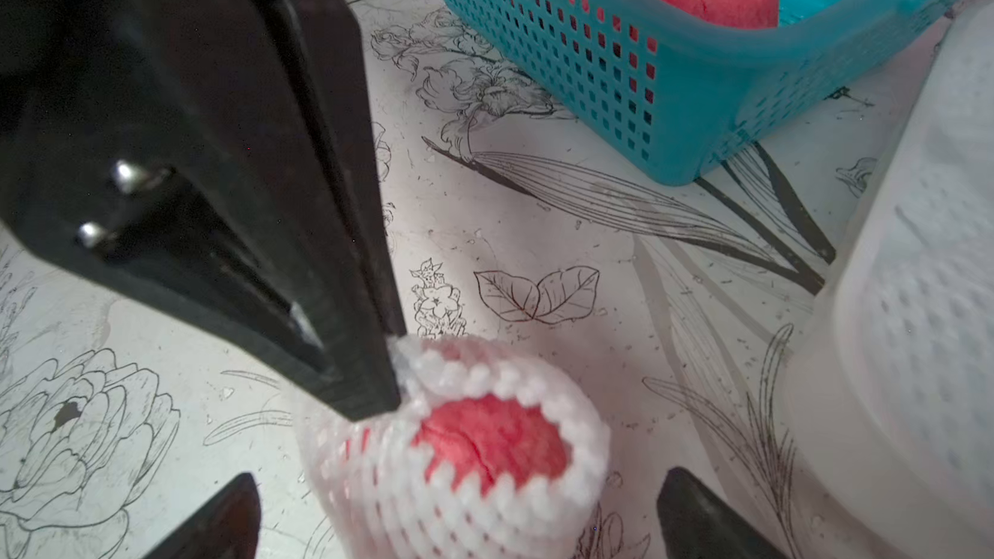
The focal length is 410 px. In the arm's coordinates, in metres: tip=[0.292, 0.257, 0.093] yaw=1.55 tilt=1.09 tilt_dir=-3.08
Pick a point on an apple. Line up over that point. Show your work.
Apple: pixel (490, 442)
Spot straight below the gripper: (461, 497)
Gap right in the image ≈ 0.009 m
Gap up in the image ≈ 0.007 m
Image right, in the arm's axes = (cos(yaw), sin(yaw)) = (cos(1.55), sin(1.55)) = (0.021, 1.000)
Image up, in the arm's axes = (-sin(yaw), cos(yaw)) = (-1.000, 0.021)
Move = gap right · image right + gap up · image up = 0.009 · (0.021, 1.000) + 0.007 · (-1.000, 0.021) = (-0.007, 0.009) m
Goal = tip + move = (0.292, 0.257) + (-0.007, 0.009) = (0.285, 0.266) m
Distance to move = √((-0.007)² + 0.009²) = 0.011 m
Lined up to begin with (within 0.02 m)? 0.011 < 0.02, so yes
